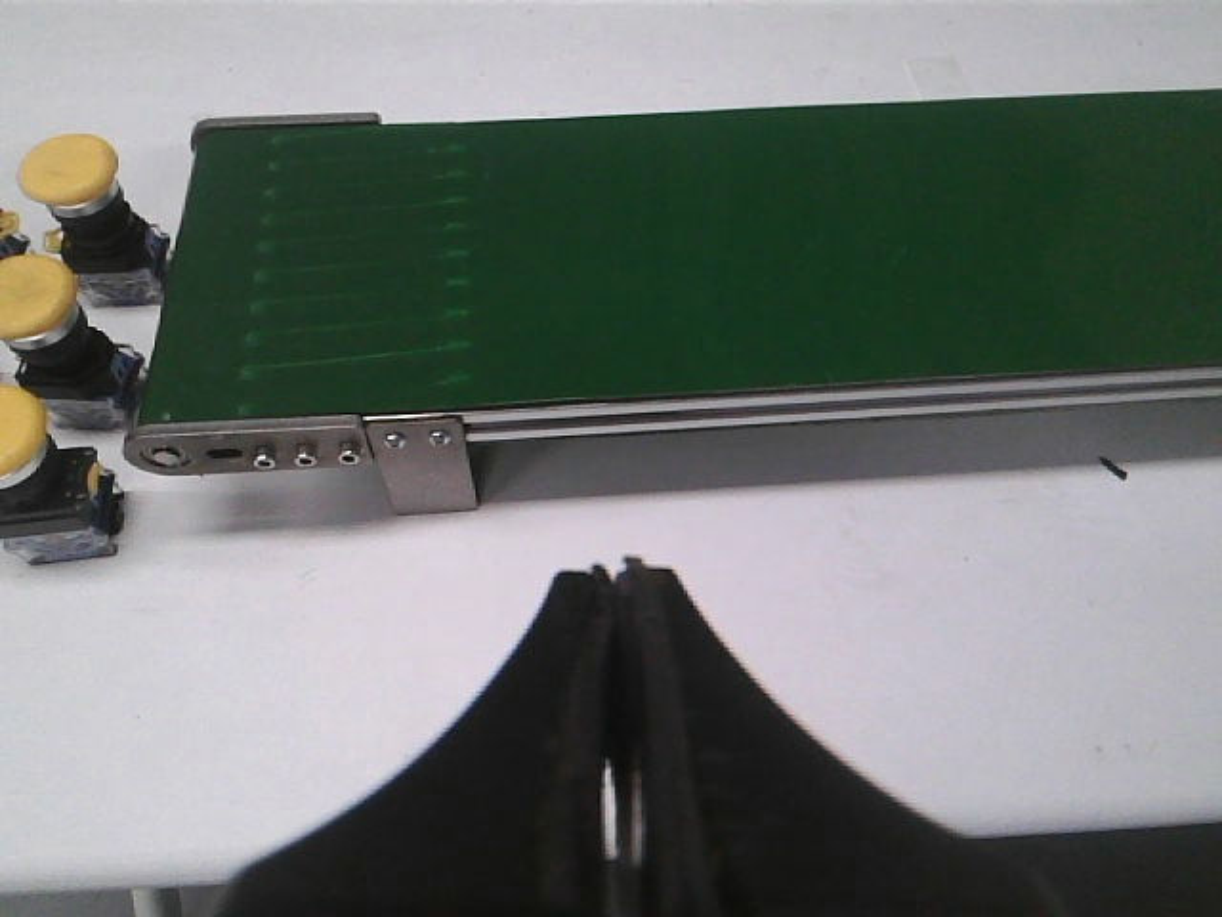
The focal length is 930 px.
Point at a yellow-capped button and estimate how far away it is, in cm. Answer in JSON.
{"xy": [69, 170], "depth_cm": 37.8}
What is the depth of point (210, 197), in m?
0.380
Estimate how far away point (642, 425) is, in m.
0.344
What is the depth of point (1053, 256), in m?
0.373
